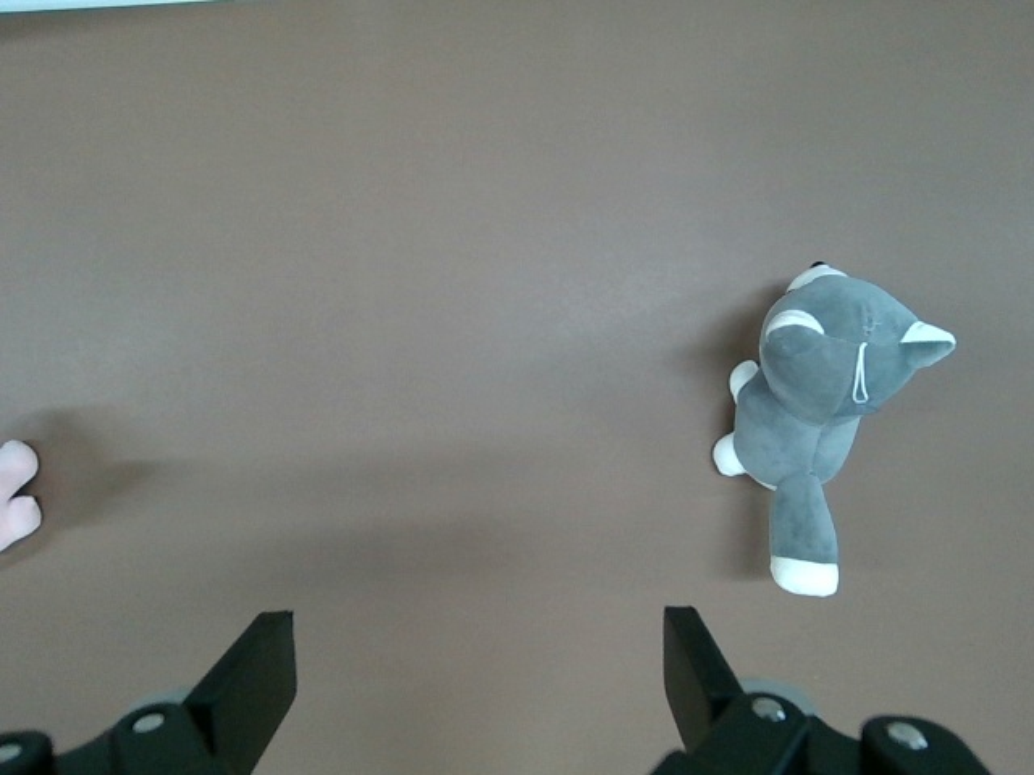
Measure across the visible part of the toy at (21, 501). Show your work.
Real size ≈ 9.2 cm
Edge pixels: (21, 443), (21, 538)
Apparent size = 538 - 443 = 95 px
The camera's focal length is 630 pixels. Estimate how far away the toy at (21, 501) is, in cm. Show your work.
Depth = focal length * real size / apparent size = 630 * 9.2 / 95 = 61.0 cm
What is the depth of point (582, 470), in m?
0.615
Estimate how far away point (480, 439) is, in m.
0.614
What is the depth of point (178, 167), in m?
0.604
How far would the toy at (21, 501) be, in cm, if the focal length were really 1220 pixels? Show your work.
Depth = focal length * real size / apparent size = 1220 * 9.2 / 95 = 118.1 cm
